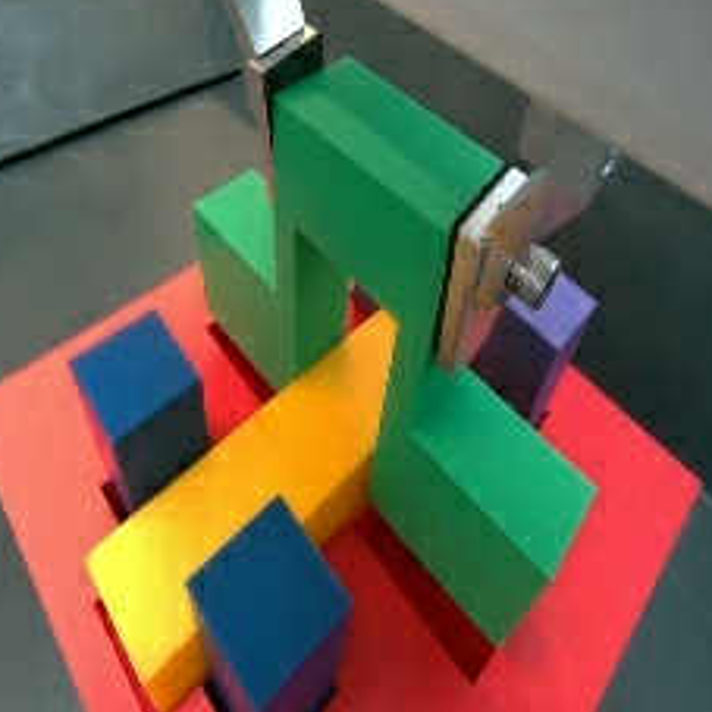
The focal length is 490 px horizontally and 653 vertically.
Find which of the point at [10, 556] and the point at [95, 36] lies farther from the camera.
the point at [95, 36]

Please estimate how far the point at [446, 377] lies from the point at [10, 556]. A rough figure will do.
8 in

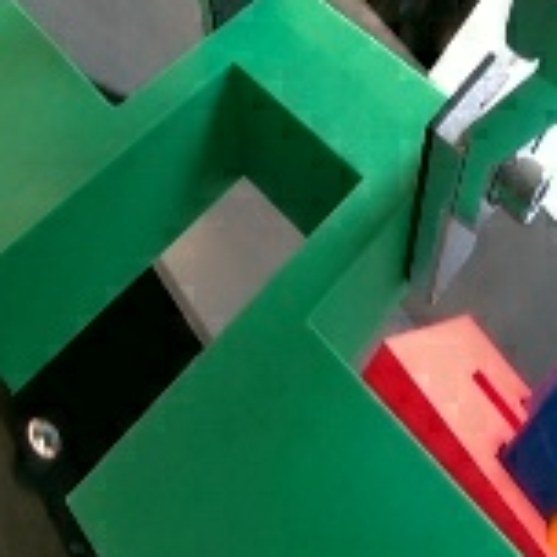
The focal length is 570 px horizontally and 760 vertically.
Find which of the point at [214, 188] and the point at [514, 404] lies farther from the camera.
the point at [514, 404]

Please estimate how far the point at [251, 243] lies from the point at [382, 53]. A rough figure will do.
10 in

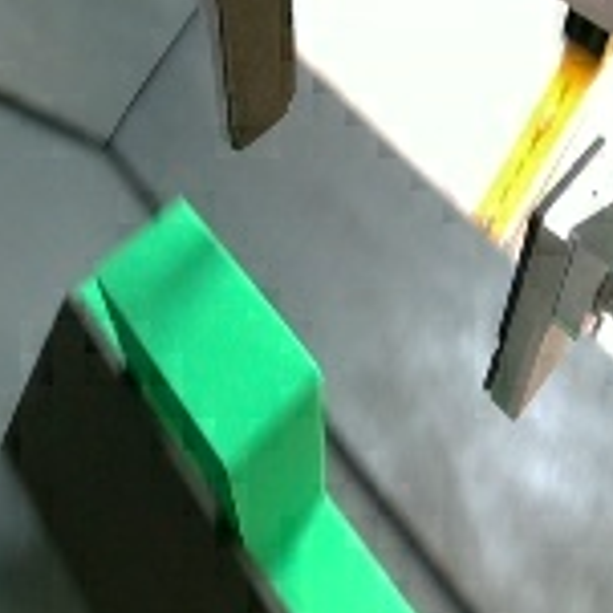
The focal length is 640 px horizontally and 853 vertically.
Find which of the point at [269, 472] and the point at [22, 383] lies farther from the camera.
the point at [22, 383]

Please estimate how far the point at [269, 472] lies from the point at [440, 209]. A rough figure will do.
15 in

